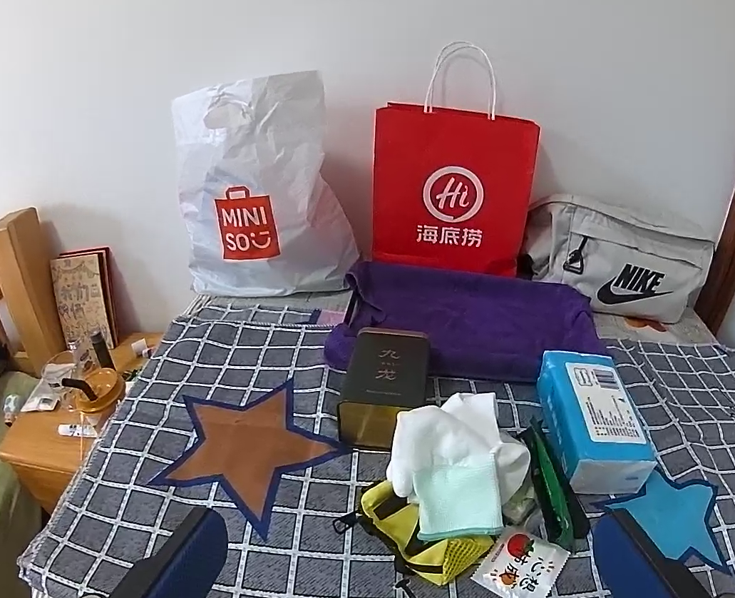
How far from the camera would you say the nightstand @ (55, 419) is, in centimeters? 63.8 centimeters, roughly.
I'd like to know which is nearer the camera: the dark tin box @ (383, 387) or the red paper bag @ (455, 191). Should be the dark tin box.
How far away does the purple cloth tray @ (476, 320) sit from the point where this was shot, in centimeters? Maybe 60.4 centimeters.
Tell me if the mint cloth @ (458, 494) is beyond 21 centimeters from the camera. Yes
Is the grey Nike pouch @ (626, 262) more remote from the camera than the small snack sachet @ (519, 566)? Yes
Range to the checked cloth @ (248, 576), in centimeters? About 28.5 centimeters.
